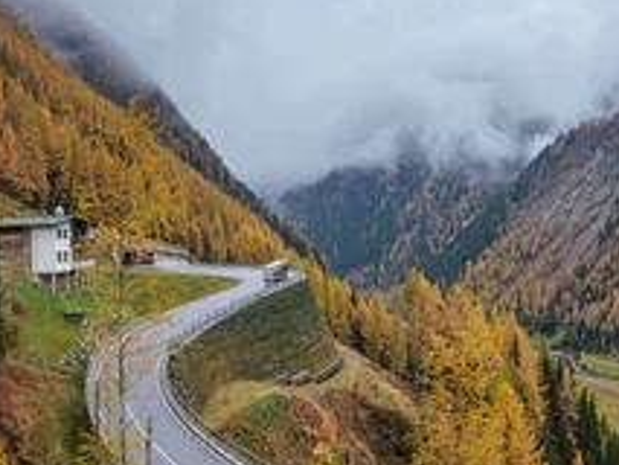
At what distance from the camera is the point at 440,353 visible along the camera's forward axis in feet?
151

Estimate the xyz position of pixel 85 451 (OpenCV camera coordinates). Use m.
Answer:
(-10.52, 10.87, 42.15)

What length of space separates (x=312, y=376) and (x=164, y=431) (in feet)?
71.8

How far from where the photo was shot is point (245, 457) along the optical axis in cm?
3917

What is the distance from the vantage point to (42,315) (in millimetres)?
68283

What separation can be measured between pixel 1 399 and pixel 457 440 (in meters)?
28.0

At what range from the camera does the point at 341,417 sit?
54397 millimetres

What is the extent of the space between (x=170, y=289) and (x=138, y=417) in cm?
3269

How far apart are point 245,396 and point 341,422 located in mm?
6374

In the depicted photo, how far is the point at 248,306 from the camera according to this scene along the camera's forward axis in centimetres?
6605

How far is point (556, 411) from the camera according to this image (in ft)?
225

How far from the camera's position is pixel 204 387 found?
54181mm

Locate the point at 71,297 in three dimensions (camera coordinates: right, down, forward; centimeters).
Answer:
(-1984, 600, 7627)

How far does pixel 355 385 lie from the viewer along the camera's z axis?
6322 cm

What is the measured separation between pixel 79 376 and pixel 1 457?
13.7 meters

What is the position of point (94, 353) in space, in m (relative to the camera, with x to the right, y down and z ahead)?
(-14.19, 8.53, 59.83)

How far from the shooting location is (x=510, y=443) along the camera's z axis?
133 ft
